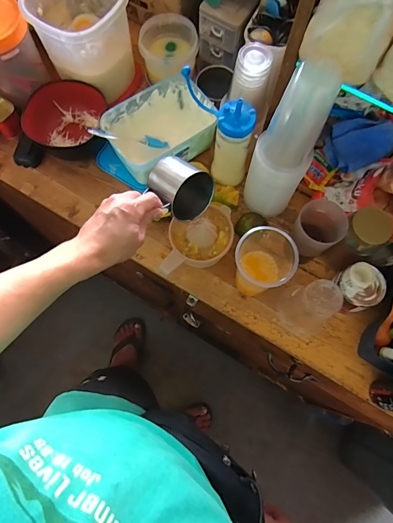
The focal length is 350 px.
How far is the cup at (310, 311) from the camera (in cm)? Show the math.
Opposite edges: (285, 328), (333, 281)
Real size ≈ 11.1 cm
Apparent size = √((333 - 285)² + (328 - 281)²) = 67 px
Distance = focal length × real size / apparent size = 350 × 11.1 / 67 = 58.0 cm
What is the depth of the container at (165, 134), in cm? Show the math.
Opposite edges: (125, 167), (214, 116)
Real size ≈ 20.2 cm
Apparent size = √((214 - 125)² + (167 - 116)²) = 103 px
Distance = focal length × real size / apparent size = 350 × 20.2 / 103 = 68.6 cm
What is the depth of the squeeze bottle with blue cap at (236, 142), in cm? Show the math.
Opposite edges: (240, 98), (226, 186)
Real size ≈ 15.7 cm
Apparent size = √((240 - 226)² + (186 - 98)²) = 89 px
Distance = focal length × real size / apparent size = 350 × 15.7 / 89 = 61.7 cm
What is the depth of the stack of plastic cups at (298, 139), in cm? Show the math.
Opposite edges: (326, 66), (253, 212)
Real size ≈ 25.6 cm
Apparent size = √((326 - 253)² + (212 - 66)²) = 163 px
Distance = focal length × real size / apparent size = 350 × 25.6 / 163 = 55.0 cm
